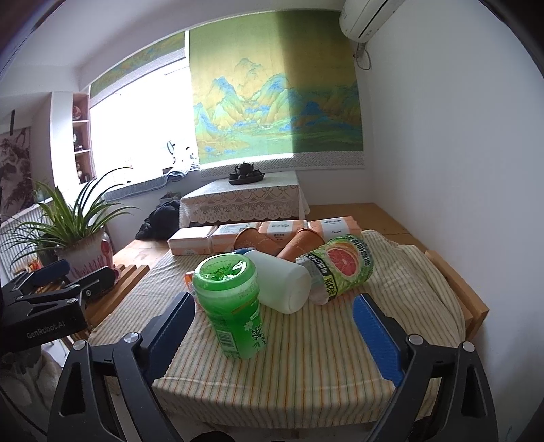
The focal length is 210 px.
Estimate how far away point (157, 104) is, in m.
2.074
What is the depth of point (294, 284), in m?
0.263
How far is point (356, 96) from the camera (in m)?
1.404
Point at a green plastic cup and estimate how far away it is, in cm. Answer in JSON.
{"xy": [225, 283], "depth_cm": 18.3}
